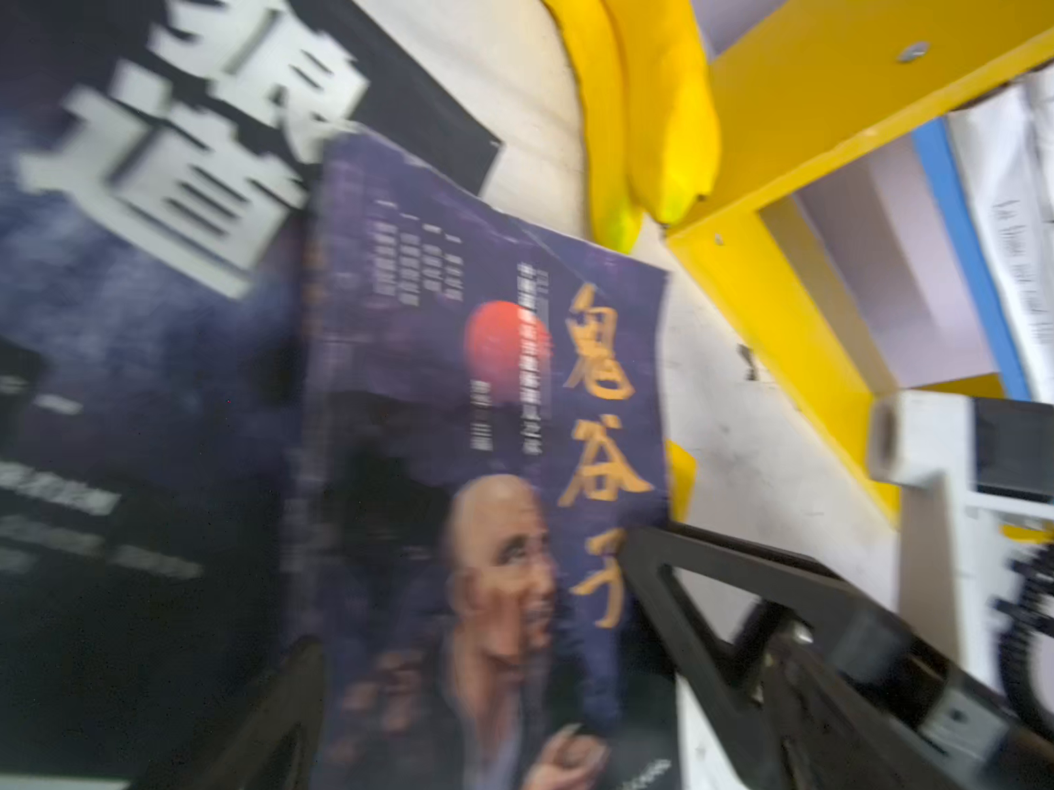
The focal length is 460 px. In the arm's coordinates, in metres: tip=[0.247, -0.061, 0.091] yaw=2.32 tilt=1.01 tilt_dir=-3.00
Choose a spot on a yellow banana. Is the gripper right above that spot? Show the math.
Yellow banana: pixel (673, 126)
Spot straight below the gripper: (443, 636)
Error right in the picture ≈ 0.075 m
Error up in the picture ≈ 0.187 m
Picture right, in the arm's axes = (cos(yaw), sin(yaw)) = (cos(2.32), sin(2.32)) = (-0.681, 0.732)
Picture up, in the arm's axes = (-sin(yaw), cos(yaw)) = (-0.732, -0.681)
Move = error right × picture right + error up × picture up = 0.075 × (-0.681, 0.732) + 0.187 × (-0.732, -0.681) = (-0.188, -0.072) m
Goal = tip + move = (0.247, -0.061) + (-0.188, -0.072) = (0.059, -0.133) m
Length of the move = √((-0.188)² + (-0.072)²) = 0.201 m
Lined up (within 0.02 m)? 0.201 ≥ 0.02, so no
